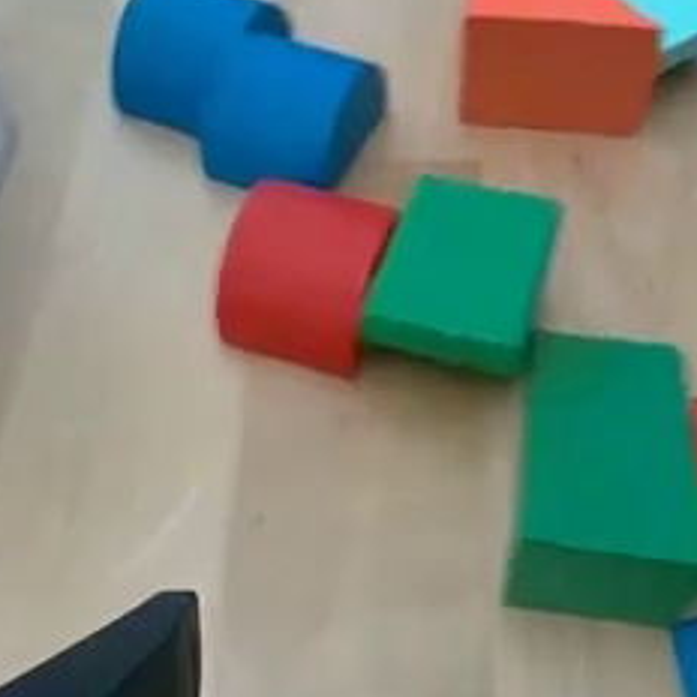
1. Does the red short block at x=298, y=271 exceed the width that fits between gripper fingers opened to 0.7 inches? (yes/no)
Yes
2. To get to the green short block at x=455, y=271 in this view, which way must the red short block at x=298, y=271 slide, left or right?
right
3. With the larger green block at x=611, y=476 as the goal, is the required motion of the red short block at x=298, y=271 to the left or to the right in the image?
right
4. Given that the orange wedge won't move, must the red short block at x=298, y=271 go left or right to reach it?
right
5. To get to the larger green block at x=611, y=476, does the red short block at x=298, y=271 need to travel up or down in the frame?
down
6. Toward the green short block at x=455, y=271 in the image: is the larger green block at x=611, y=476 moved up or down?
up
